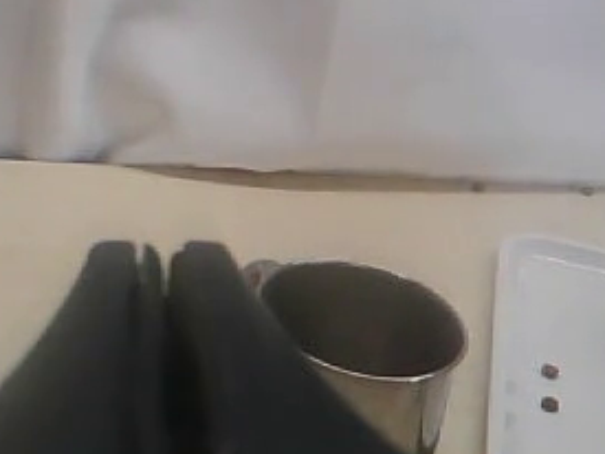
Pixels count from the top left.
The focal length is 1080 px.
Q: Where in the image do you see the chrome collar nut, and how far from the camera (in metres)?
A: I can't answer that: there isn't a chrome collar nut in the photo.
Q: At what distance from the camera does point (289, 366) appear?
A: About 0.091 m from the camera.
Q: Locate the tray with one point.
A: (546, 373)
